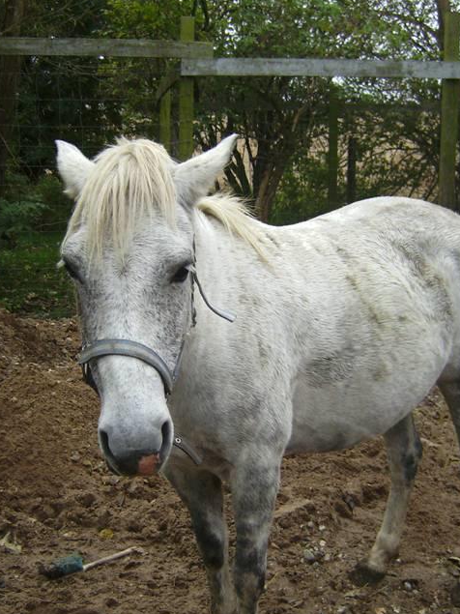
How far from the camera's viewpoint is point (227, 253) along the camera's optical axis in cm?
278

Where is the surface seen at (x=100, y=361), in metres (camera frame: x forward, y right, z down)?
(2.05, -0.33, 0.14)

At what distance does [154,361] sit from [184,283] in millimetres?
281

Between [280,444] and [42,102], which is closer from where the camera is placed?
[280,444]

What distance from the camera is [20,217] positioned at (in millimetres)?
7138

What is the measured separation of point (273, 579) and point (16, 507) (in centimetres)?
137

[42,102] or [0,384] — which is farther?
[42,102]

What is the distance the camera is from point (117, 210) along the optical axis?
2.11 m

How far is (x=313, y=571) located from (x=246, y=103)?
6397 mm

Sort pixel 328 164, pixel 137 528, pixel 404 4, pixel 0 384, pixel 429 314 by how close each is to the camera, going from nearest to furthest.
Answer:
pixel 429 314 → pixel 137 528 → pixel 0 384 → pixel 328 164 → pixel 404 4

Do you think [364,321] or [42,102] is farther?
[42,102]

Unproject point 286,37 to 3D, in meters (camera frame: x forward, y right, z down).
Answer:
(9.31, 0.65, -3.10)

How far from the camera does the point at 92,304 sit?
2.12 m

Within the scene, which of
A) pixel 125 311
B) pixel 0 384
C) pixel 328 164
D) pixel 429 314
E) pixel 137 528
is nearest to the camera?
pixel 125 311

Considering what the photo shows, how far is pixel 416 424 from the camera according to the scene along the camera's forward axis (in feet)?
17.2

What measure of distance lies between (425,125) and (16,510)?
7422 millimetres

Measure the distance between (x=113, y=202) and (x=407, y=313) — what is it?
1.52 metres

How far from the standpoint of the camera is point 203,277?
8.42 feet

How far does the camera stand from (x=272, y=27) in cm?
920

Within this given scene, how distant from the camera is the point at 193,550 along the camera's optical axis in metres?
3.77

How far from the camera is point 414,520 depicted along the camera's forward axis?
4173 mm

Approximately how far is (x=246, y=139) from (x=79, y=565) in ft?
21.3

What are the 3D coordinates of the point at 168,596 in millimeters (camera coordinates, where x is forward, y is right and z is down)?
(3382, -263, 1237)
